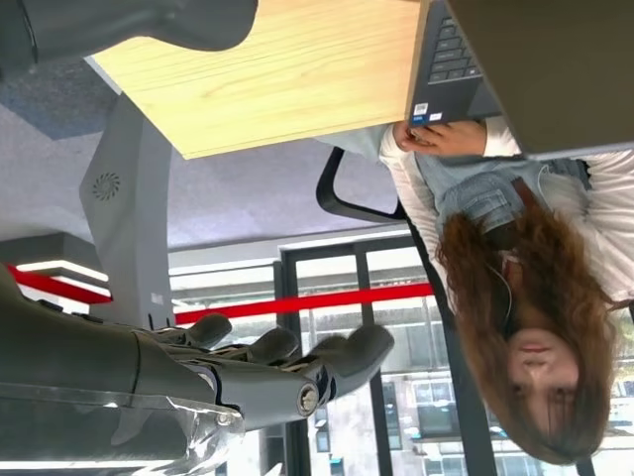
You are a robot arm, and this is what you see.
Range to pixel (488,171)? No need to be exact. I'd say 90 centimetres.
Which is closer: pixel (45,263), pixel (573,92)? Pixel (573,92).
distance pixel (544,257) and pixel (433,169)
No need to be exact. They're about 28 centimetres apart.
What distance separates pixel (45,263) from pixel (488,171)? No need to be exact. I get 314 centimetres.
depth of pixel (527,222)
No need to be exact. The depth is 84 centimetres.
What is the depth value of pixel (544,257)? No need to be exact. 83 centimetres, roughly.
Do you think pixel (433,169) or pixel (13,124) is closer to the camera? Pixel (433,169) is closer to the camera.
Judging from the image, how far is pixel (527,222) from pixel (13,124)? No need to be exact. About 200 centimetres, straight-line.
